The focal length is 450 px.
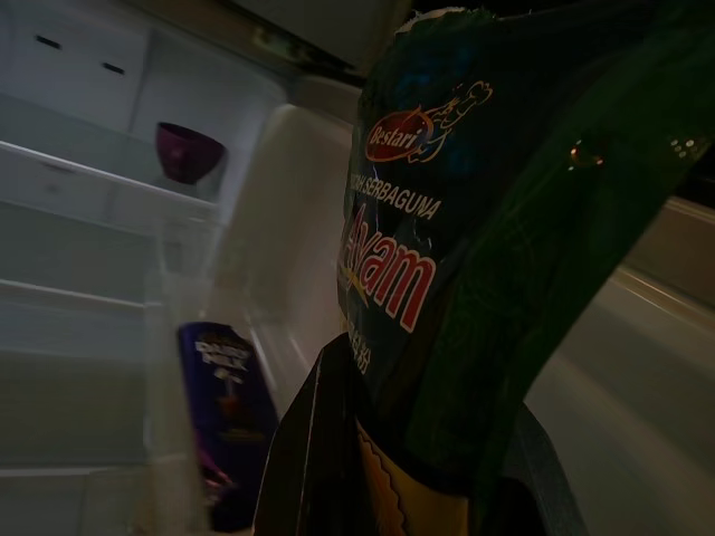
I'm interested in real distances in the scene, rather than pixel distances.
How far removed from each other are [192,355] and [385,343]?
0.764 feet

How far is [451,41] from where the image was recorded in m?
0.080

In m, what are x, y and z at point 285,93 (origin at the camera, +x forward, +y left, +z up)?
(0.345, 0.053, 0.125)

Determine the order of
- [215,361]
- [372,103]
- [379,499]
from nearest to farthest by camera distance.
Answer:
[379,499]
[372,103]
[215,361]

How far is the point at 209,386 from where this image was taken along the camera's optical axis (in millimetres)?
251

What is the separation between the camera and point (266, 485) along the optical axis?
6.5cm

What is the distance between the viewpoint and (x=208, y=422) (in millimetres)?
225

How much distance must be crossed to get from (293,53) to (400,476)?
0.306 m

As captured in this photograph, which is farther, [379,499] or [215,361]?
[215,361]

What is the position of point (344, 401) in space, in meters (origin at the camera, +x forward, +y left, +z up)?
(0.075, 0.002, -0.024)

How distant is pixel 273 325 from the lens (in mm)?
313

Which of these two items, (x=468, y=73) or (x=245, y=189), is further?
(x=245, y=189)

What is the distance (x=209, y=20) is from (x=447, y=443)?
0.320 m

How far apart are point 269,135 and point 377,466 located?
0.888ft

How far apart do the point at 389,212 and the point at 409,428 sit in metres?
0.034

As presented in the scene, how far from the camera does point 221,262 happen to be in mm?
336

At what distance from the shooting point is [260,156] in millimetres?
311

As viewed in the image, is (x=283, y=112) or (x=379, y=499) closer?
(x=379, y=499)

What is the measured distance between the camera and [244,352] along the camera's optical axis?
292 millimetres

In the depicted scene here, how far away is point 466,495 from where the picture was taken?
0.061 meters

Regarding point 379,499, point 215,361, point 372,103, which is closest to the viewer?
point 379,499

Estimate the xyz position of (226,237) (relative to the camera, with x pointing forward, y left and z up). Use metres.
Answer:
(0.333, 0.094, 0.015)

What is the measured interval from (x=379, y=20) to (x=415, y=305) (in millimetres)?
301
